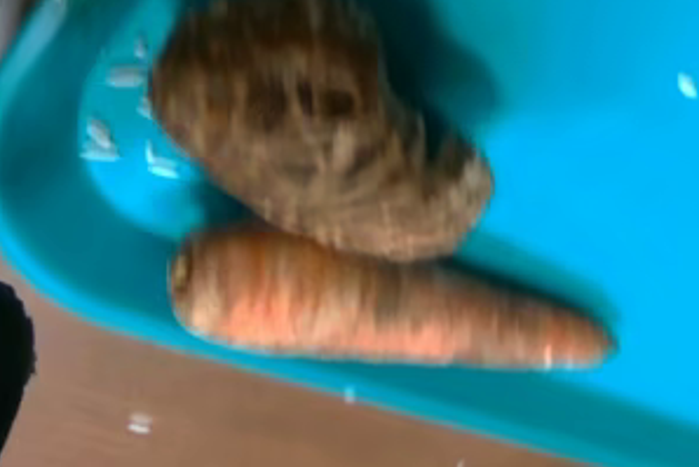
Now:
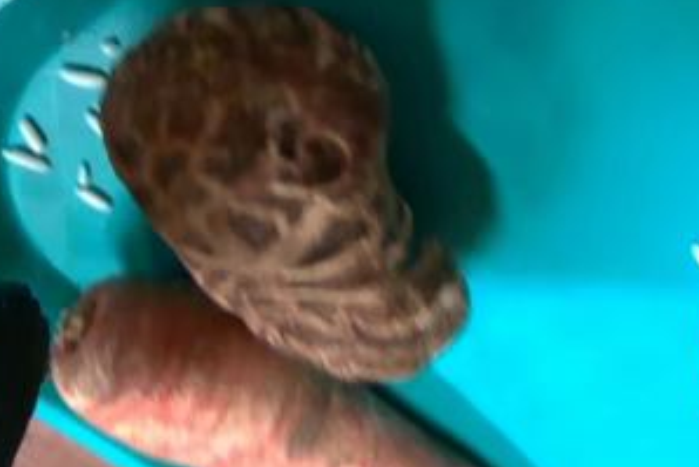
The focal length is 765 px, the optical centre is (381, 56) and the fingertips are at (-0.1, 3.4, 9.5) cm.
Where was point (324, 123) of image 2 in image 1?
[329, 76]
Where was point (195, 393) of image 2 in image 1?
[290, 301]
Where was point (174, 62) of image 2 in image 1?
[197, 59]
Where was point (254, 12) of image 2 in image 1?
out of view
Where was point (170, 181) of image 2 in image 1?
[220, 150]
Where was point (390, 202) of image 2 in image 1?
[401, 115]
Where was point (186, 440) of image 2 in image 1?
[293, 336]
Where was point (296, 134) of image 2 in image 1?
[310, 91]
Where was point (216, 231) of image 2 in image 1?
[268, 180]
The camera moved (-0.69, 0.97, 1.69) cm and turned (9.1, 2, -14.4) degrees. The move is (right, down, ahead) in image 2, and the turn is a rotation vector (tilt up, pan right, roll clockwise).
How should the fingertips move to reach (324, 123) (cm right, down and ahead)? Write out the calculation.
Same point in image 1: (329, 76)
Lens distortion: small
Without the rotation = (329, 76) rotated by (-9.1, -2, 14.4) degrees = (282, 181)
Parallax in y = 181 − 123 = 58 px
Pixels from centre = 181 − 56 = 125 px
Depth = (focal length × move down − pixels from centre × move ahead) / parallax = (765 × 0.97 − 125 × 1.69) / 58 = (742.05 − 211.25) / 58 = 530.8 / 58 = 9.2 cm
Right of the camera = (x − centre x) × depth / focal length = (324 − 381) × 9.2 / 765 = -0.7 cm
Down from the camera = (y − centre y) × depth / focal length = (123 − 56) × 9.2 / 765 = 0.8 cm
Offset = (right, down, depth) − fingertips = (-0.7, 0.8, 9.2) − (-0.1, 3.4, 9.5) = (-0.6, -2.6, -0.3) cm
Would the fingertips close on that exact spot? no
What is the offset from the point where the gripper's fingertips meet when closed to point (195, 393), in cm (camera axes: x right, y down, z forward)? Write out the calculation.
Same point in image 1: (290, 301)
Lens distortion: small
Without the rotation = (290, 301) rotated by (-9.1, -2, 14.4) degrees = (178, 407)
Parallax in x = 178 − 195 = -17 px
Pixels from centre = 178 − 381 = -203 px
Depth = (focal length × move right − pixels from centre × move ahead) / parallax = (765 × (-0.69) − (-203) × 1.69) / (-17) = (-527.85 − (-343.07)) / (-17) = -184.78 / (-17) = 10.9 cm
Right of the camera = (x − centre x) × depth / focal length = (195 − 381) × 10.9 / 765 = -2.7 cm
Down from the camera = (y − centre y) × depth / focal length = (393 − 56) × 10.9 / 765 = 4.8 cm
Offset = (right, down, depth) − fingertips = (-2.7, 4.8, 10.9) − (-0.1, 3.4, 9.5) = (-2.6, 1.4, 1.4) cm
Would the fingertips close on that exact spot? no
